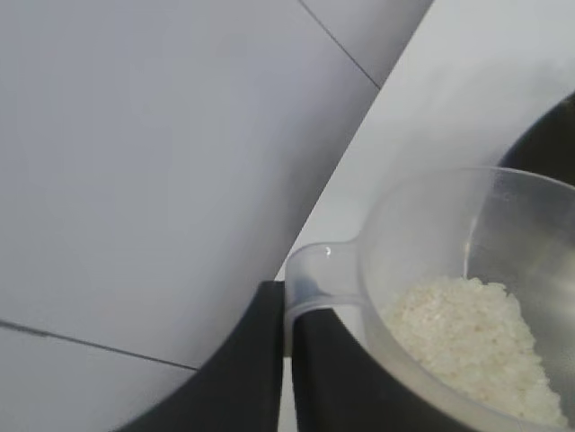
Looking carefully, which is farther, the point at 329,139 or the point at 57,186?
the point at 329,139

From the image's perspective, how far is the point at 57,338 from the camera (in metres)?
0.418

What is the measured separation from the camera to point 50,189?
15.17 inches

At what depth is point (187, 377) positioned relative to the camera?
521mm

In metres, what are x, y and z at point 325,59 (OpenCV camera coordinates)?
(0.036, -0.163, 0.527)

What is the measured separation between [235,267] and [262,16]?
266mm

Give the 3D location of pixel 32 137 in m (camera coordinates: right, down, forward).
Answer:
(-0.204, -0.052, 0.368)

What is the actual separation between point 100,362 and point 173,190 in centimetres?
17.8

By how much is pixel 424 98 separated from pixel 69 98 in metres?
0.300

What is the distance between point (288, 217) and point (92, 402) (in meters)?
0.276

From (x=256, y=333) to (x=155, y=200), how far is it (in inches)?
14.79

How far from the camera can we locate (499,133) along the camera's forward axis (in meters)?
0.352

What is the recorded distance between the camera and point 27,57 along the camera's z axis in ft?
1.156

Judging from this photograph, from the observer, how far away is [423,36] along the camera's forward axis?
420 millimetres

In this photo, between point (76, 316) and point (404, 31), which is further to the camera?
point (404, 31)

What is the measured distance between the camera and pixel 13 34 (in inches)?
13.49

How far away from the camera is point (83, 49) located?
0.374 m

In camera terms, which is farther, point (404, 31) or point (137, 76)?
point (404, 31)

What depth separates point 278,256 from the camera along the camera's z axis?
0.561m

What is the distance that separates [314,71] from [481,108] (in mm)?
210

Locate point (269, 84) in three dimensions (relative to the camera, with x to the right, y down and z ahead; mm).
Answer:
(-25, -126, 490)
